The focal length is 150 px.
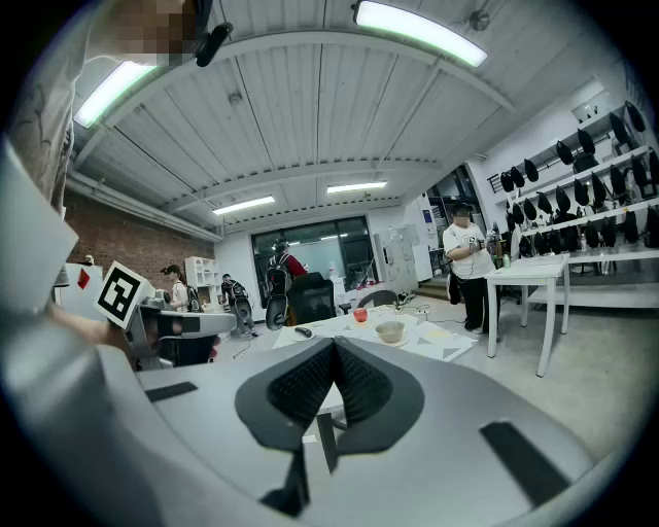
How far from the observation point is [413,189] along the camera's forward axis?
386.6 centimetres

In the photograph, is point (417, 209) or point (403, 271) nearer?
point (403, 271)

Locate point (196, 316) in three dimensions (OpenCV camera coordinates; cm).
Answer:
(-16.3, 6.6, 14.2)

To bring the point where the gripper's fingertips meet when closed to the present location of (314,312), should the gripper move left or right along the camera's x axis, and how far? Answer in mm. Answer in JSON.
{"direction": "left", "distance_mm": 208}

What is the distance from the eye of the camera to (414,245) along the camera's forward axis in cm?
434.4

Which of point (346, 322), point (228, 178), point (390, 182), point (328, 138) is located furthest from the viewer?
point (390, 182)

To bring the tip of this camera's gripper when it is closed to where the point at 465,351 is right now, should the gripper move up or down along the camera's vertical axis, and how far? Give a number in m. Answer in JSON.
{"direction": "down", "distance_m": 0.216}

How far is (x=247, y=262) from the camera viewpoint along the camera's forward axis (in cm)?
396.8

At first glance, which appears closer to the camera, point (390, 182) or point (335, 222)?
point (390, 182)

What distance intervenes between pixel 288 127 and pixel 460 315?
360.3 cm

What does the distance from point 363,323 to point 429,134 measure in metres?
3.049

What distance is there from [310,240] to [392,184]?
2695mm

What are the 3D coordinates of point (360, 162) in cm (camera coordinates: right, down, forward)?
(48.1, -180.0, 252.9)

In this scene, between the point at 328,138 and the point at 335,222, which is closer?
the point at 328,138

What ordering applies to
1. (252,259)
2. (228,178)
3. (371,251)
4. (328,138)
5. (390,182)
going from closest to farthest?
(328,138) < (228,178) < (390,182) < (252,259) < (371,251)

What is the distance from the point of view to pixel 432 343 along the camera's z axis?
45.0 cm

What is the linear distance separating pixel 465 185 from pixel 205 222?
935.9cm

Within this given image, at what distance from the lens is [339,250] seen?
4503 mm

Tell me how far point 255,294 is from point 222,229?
6.868ft

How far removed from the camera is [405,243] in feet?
13.251

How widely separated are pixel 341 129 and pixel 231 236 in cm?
392.7

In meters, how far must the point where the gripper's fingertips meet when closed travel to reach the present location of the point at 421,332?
0.608

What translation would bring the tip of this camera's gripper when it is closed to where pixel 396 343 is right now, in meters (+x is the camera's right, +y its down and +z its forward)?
(0.244, 0.259, 0.421)

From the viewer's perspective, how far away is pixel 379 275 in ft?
14.777

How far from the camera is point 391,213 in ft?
15.107

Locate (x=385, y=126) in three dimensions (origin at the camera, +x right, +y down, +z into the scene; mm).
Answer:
(734, -1938, 1757)

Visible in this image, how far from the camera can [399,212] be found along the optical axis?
4.636 meters
